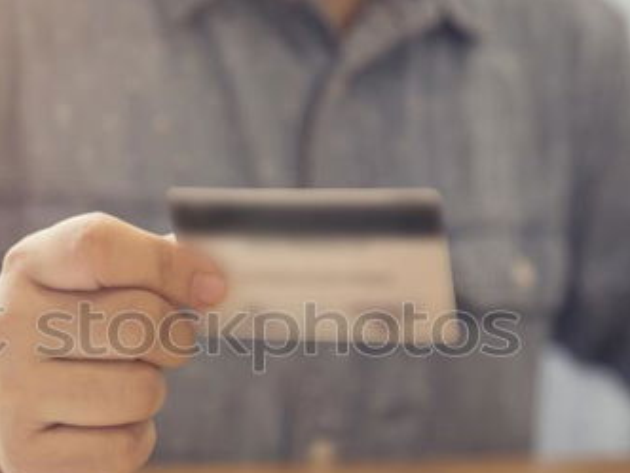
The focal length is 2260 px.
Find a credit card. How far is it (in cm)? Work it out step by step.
Position in the image: (323, 261)
Opposite edges: (175, 230), (452, 287)
Span in pixels = sqrt((452 - 175)^2 + (287 - 230)^2) = 283 px
Physical span ≈ 8.8 cm
Depth = focal length * physical span / span in pixels = 2260 * 8.8 / 283 = 70.3 cm
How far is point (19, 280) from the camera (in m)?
0.651
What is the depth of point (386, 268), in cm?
70.7
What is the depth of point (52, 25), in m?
1.051
